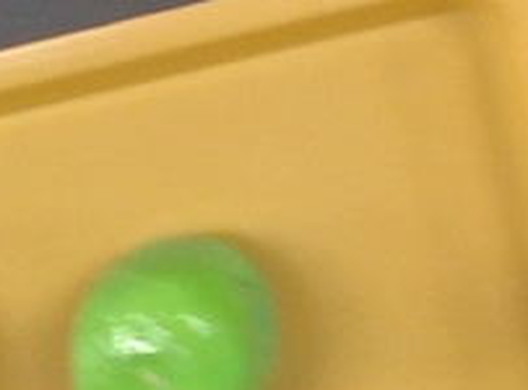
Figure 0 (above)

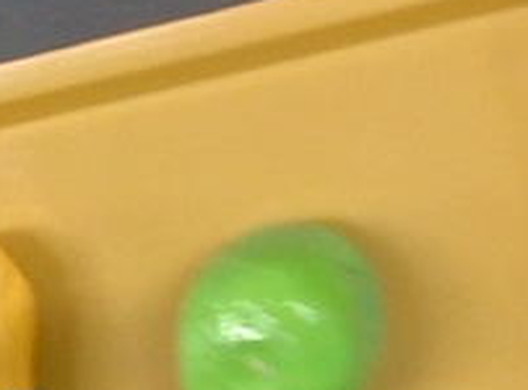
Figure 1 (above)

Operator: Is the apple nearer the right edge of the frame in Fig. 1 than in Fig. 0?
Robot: yes
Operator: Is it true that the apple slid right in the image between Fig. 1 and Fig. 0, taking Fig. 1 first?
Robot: no
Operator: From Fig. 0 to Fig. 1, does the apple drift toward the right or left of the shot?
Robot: right
